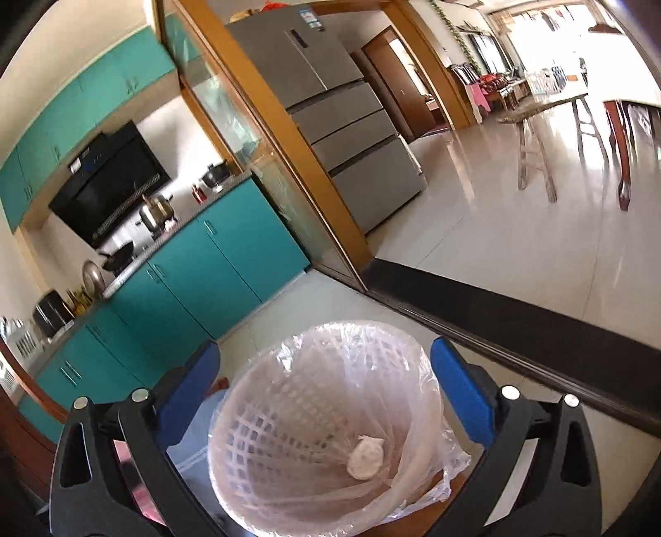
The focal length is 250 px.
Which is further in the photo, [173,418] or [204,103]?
[204,103]

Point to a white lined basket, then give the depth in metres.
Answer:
(289,417), 0.351 metres

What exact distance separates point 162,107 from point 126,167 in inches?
24.18

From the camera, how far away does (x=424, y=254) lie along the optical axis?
120.4 centimetres

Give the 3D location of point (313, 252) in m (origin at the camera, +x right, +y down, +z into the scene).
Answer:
(-0.084, -0.094, 1.563)

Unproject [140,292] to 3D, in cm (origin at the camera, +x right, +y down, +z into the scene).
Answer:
(-116.6, 15.2, 128.0)

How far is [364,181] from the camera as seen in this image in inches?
63.15

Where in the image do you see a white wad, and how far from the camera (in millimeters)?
(365,456), 316 millimeters

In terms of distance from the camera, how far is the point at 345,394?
0.365 metres

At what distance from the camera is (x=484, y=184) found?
1.409 metres

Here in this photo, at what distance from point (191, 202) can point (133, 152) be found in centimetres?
66.4

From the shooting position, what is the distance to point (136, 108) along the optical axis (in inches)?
48.03

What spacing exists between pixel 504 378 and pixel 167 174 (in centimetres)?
226.2

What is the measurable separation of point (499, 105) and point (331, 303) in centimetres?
377.2

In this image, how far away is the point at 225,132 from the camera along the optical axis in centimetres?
145.1

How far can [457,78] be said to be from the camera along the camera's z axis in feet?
8.537

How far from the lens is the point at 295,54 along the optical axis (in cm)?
125.3

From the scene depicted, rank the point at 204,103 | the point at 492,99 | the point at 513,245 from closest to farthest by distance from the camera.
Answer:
1. the point at 513,245
2. the point at 204,103
3. the point at 492,99

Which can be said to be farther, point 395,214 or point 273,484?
point 395,214
